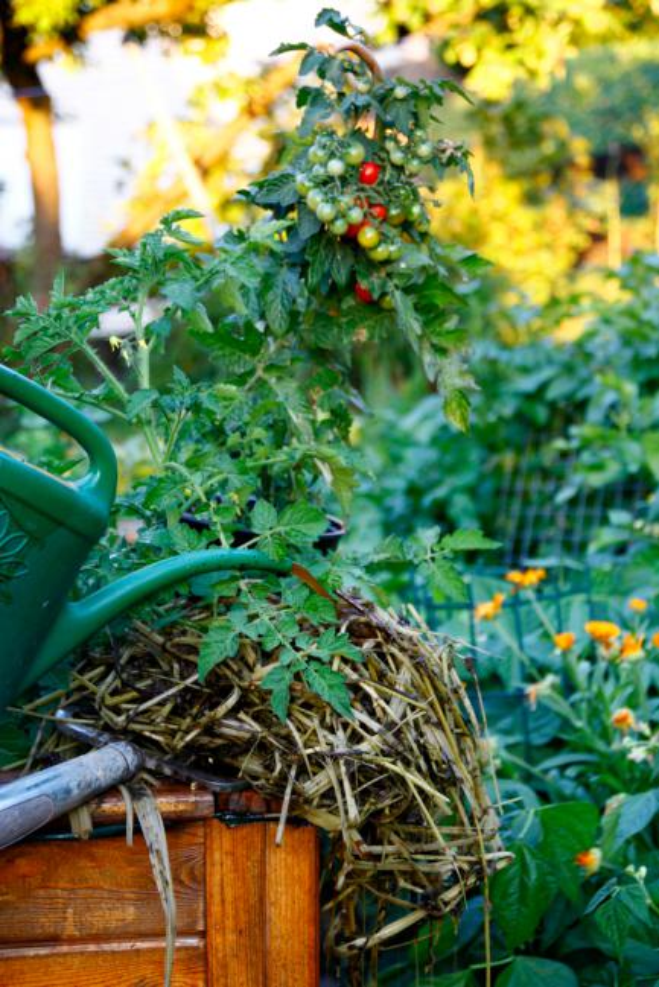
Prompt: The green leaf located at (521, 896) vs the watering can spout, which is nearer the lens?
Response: the watering can spout

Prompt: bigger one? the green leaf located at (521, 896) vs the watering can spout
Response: the watering can spout

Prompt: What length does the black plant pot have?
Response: around 0.20 m

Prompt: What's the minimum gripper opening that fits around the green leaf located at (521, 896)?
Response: around 0.07 m

